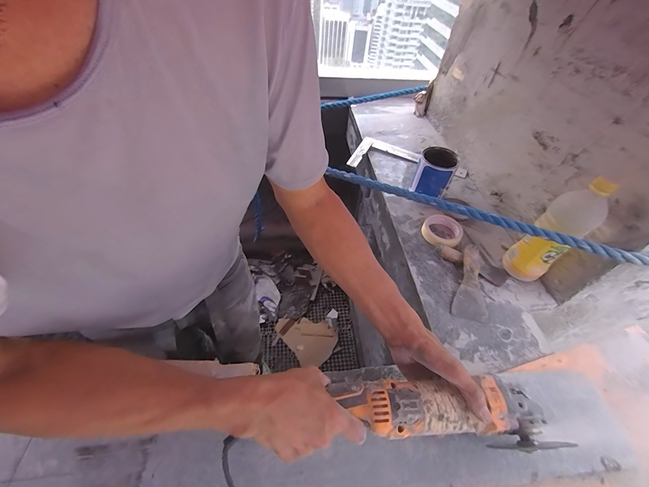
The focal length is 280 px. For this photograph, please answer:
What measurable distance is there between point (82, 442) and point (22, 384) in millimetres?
234

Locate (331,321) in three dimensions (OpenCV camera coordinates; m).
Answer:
(0.045, 0.505, 1.778)

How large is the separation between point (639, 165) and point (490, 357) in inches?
16.11

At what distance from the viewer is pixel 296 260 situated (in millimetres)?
1967

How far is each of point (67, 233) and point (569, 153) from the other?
2.629ft

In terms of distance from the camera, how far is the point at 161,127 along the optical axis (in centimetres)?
18.5

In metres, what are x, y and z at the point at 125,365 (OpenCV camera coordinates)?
(-0.199, 0.122, 0.275)

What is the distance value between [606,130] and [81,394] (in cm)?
84.5

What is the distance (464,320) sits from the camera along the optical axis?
22.29 inches

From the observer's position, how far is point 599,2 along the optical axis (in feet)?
1.662

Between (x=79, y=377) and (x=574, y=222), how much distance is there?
0.752m

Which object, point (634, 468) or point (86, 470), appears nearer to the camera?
point (86, 470)

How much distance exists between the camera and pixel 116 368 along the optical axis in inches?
10.56

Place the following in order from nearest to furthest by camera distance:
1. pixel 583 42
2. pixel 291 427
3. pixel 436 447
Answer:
pixel 291 427 < pixel 436 447 < pixel 583 42

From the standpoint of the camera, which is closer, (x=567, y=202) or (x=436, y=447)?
(x=436, y=447)

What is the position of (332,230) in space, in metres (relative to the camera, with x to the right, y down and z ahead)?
(0.011, -0.019, 0.387)

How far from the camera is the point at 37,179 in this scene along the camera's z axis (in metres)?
0.153

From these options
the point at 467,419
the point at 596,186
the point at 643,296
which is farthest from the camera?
the point at 643,296

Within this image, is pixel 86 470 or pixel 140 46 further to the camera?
pixel 86 470

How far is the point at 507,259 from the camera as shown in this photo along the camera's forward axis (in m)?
0.647

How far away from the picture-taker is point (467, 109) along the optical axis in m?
0.919

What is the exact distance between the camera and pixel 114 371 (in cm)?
26.5

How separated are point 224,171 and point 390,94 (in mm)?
1075
